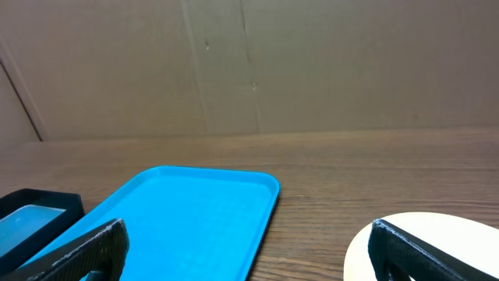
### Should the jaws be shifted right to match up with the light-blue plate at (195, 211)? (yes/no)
No.

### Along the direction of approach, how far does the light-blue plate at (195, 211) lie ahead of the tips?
Roughly 24.4 cm.

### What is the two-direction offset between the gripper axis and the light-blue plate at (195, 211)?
Left by 8.4 cm, then down by 19.9 cm.

